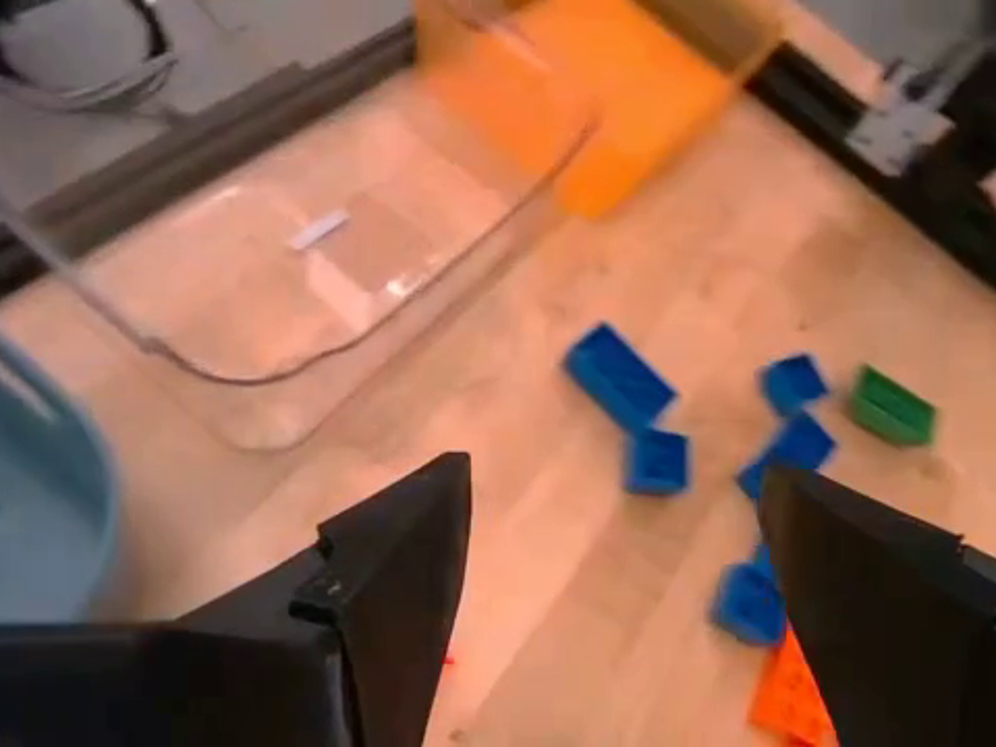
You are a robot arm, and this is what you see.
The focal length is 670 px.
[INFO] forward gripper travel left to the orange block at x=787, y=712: 164 mm
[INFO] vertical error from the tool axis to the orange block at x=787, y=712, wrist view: 218 mm down
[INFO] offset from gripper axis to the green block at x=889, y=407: 212 mm right, then 117 mm down
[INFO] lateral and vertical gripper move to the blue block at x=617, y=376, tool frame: 22 mm right, then 77 mm down
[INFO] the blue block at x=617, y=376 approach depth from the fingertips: 274 mm
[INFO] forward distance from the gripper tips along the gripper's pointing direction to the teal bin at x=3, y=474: 158 mm
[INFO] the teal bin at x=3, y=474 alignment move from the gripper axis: 250 mm left, then 80 mm down
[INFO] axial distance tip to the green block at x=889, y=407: 325 mm
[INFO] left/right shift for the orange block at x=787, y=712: 104 mm right
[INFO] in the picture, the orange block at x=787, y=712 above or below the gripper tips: below
